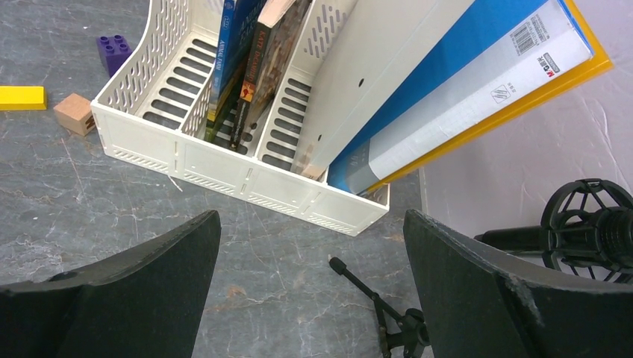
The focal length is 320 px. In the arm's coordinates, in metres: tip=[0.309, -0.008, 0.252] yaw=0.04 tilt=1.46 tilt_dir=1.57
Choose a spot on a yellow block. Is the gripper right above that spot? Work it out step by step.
Yellow block: at (20, 98)
Spot straight below the gripper: (232, 310)
Offset right in the picture ~ -0.264 m
Offset up in the picture ~ 0.201 m
Picture right, in the arm's axes = (cos(yaw), sin(yaw)) = (cos(0.04), sin(0.04)) = (0.999, 0.040)
Picture up, in the arm's axes = (-sin(yaw), cos(yaw)) = (-0.040, 0.999)
Move = offset right * picture right + offset up * picture up = -0.264 * (0.999, 0.040) + 0.201 * (-0.040, 0.999) = (-0.272, 0.190) m
Goal = tip + move = (0.309, -0.008) + (-0.272, 0.190) = (0.037, 0.182) m
Distance to move = sqrt((-0.272)**2 + 0.190**2) = 0.332 m
Lined up (within 0.02 m)? 0.332 >= 0.02, so no
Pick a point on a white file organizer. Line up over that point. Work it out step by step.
White file organizer: at (152, 77)
Spot straight below the gripper: (232, 310)
Offset right in the picture ~ -0.146 m
Offset up in the picture ~ 0.272 m
Picture right, in the arm's axes = (cos(yaw), sin(yaw)) = (cos(0.04), sin(0.04)) = (0.999, 0.040)
Picture up, in the arm's axes = (-sin(yaw), cos(yaw)) = (-0.040, 0.999)
Move = offset right * picture right + offset up * picture up = -0.146 * (0.999, 0.040) + 0.272 * (-0.040, 0.999) = (-0.157, 0.266) m
Goal = tip + move = (0.309, -0.008) + (-0.157, 0.266) = (0.152, 0.258) m
Distance to move = sqrt((-0.157)**2 + 0.266**2) = 0.309 m
Lined up already (within 0.02 m)? 0.309 >= 0.02, so no
